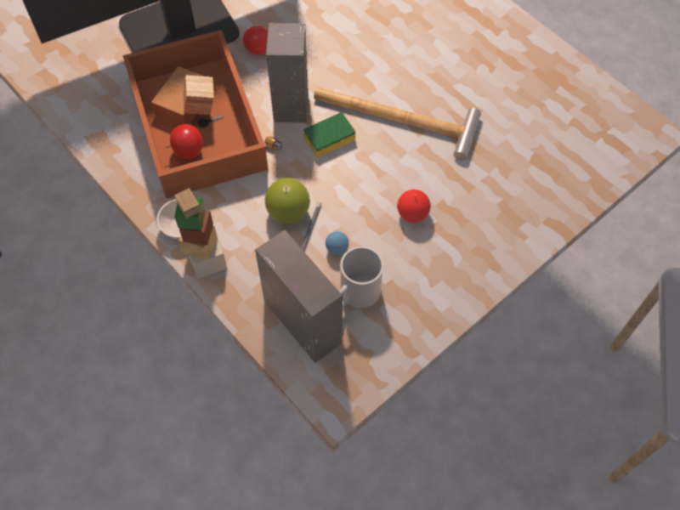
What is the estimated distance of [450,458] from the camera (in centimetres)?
227.1

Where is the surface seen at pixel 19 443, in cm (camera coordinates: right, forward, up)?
(-87.4, 228.7, -51.3)

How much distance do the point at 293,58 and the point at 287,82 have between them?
0.225 ft

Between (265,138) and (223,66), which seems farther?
(223,66)

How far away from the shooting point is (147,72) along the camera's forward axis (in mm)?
1688

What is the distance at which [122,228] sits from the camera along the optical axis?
2.61m

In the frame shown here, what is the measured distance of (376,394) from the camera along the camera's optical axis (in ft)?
4.56

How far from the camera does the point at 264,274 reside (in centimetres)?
134.6

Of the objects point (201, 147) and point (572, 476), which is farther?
point (572, 476)

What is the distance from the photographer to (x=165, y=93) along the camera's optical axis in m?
1.63

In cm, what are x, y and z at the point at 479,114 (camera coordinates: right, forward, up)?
(27.3, 164.1, 27.5)

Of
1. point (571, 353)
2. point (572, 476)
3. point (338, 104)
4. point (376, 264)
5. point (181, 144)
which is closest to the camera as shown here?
point (376, 264)

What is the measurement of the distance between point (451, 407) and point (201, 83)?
1205 mm

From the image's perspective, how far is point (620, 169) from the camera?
63.18 inches

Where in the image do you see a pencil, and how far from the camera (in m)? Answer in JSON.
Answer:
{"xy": [311, 225], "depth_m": 1.535}

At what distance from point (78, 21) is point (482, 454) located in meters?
1.48

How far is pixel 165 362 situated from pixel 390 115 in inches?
44.39

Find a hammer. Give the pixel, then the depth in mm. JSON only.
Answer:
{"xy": [410, 118], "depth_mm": 1632}

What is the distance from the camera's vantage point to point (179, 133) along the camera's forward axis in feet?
5.12
